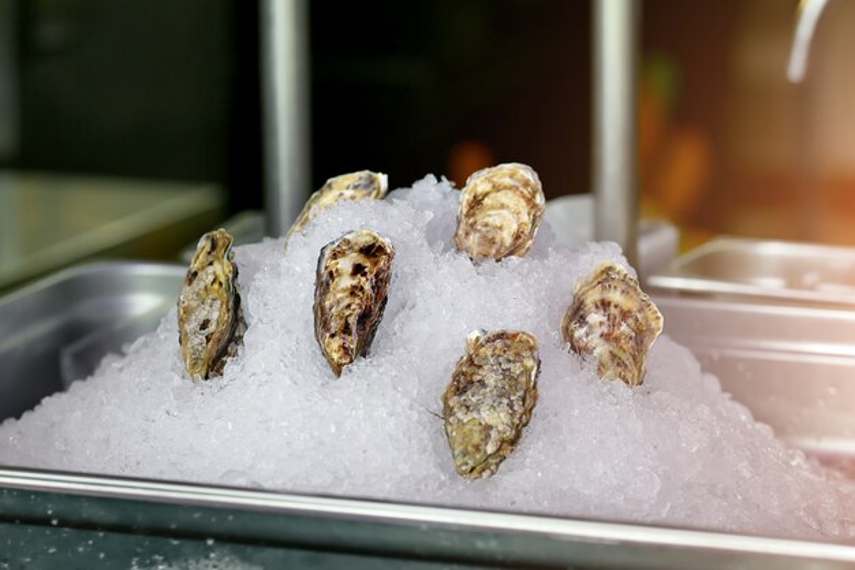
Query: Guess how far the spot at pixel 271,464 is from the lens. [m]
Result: 1.26
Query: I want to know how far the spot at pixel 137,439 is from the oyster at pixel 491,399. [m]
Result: 0.24
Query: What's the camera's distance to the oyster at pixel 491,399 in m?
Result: 1.24
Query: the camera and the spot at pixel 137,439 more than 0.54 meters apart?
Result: yes
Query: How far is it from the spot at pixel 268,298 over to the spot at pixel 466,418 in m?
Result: 0.20
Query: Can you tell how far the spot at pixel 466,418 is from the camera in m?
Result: 1.24
